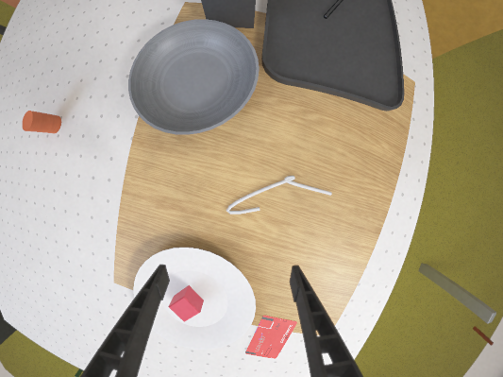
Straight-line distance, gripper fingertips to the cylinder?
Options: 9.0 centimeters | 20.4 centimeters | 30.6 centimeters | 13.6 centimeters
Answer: 30.6 centimeters
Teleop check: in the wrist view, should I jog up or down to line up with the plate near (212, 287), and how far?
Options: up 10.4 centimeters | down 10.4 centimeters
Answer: down 10.4 centimeters
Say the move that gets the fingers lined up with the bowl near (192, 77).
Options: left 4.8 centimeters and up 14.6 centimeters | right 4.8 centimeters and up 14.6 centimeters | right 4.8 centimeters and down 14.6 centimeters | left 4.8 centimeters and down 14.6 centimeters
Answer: left 4.8 centimeters and up 14.6 centimeters
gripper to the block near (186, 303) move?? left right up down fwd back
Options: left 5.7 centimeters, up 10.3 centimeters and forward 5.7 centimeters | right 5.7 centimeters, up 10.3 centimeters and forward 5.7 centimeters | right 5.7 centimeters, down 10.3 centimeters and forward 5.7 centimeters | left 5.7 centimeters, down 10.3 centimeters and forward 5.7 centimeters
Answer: left 5.7 centimeters, down 10.3 centimeters and forward 5.7 centimeters
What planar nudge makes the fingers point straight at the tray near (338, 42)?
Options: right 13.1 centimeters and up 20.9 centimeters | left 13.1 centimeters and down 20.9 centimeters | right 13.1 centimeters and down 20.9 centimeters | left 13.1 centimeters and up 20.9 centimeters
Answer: right 13.1 centimeters and up 20.9 centimeters
